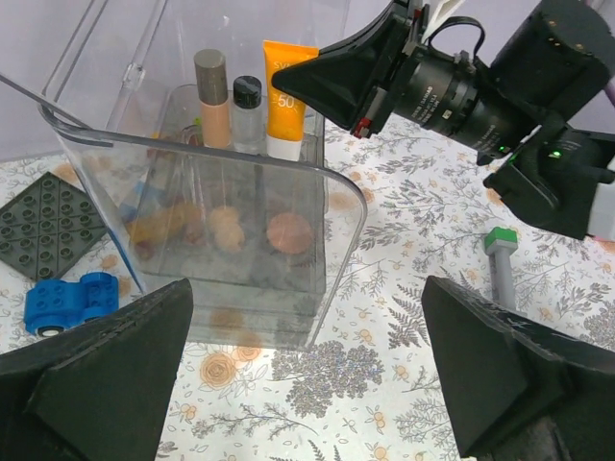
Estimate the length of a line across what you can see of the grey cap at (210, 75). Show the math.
True size ~ 5.3 cm
Edge pixels: (208, 49), (214, 105)
Size in the image = sqrt((214 - 208)**2 + (105 - 49)**2) = 56 px
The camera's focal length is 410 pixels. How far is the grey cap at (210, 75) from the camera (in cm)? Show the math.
Depth = focal length * true size / size in the image = 410 * 5.3 / 56 = 38.8 cm
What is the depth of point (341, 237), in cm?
26.7
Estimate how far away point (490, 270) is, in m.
0.58
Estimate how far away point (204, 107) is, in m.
0.43
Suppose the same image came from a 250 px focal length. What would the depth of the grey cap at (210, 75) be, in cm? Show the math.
Depth = focal length * true size / size in the image = 250 * 5.3 / 56 = 23.7 cm
